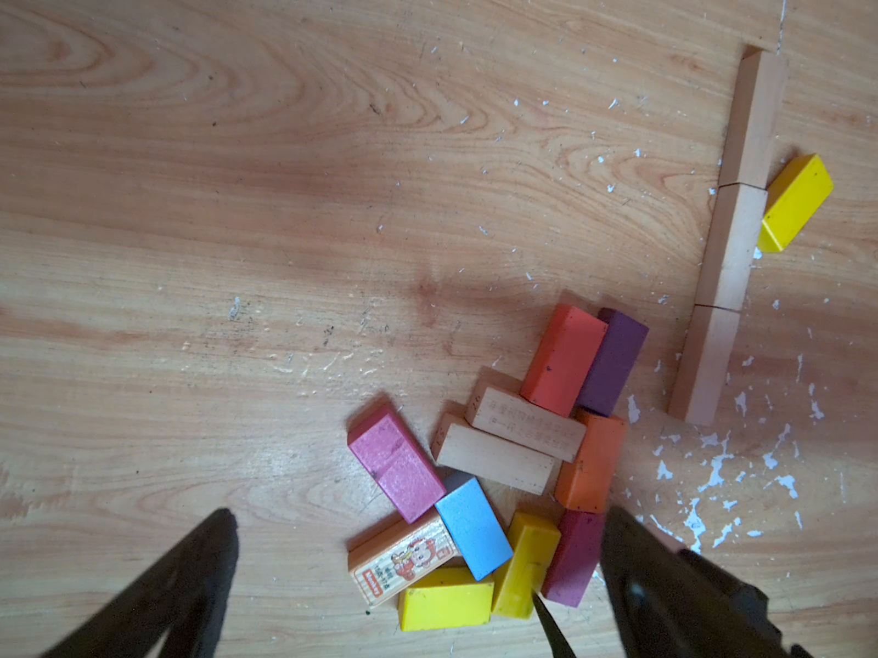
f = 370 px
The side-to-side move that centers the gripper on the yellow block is 25.7 cm right.
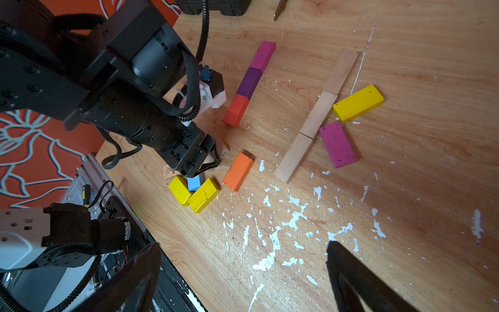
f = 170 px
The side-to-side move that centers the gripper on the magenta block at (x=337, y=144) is 13.5 cm right.
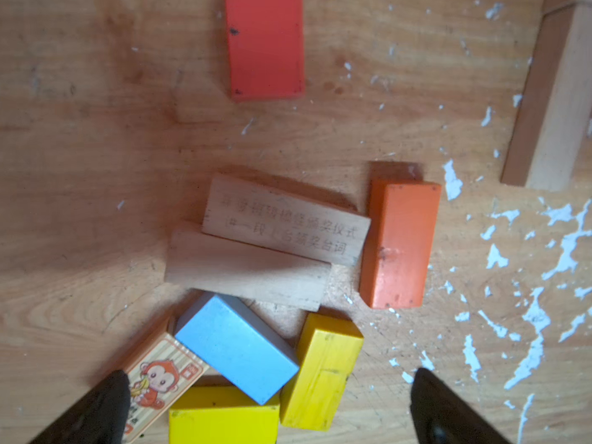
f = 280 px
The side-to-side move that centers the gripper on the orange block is 6.3 cm right.
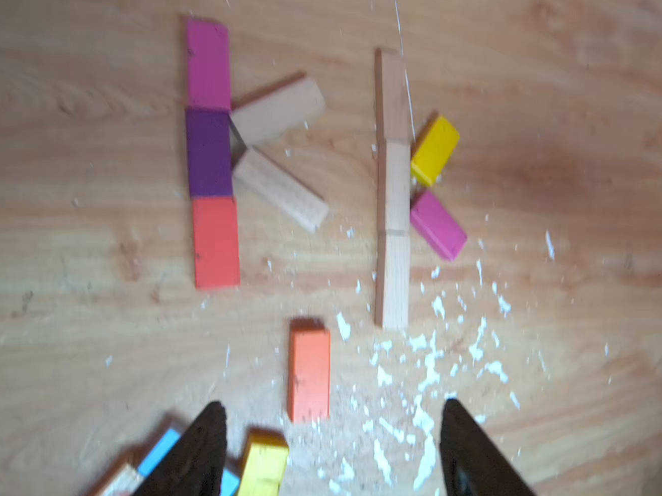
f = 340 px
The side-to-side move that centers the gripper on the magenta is 9.1 cm left.
